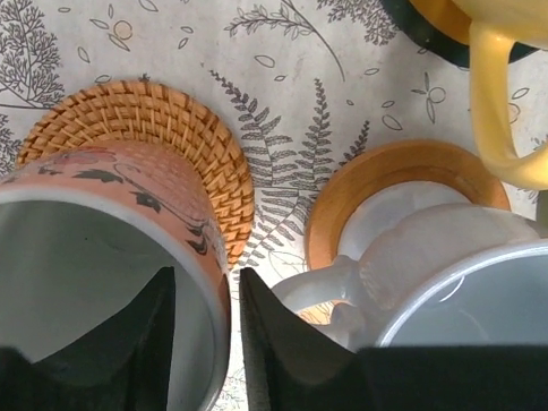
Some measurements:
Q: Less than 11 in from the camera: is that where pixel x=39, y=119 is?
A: Yep
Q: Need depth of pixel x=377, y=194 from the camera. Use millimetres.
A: 218 mm
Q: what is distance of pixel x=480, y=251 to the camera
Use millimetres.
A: 124 mm
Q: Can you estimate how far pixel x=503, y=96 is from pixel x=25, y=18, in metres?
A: 0.178 m
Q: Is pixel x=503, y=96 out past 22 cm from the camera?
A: Nope
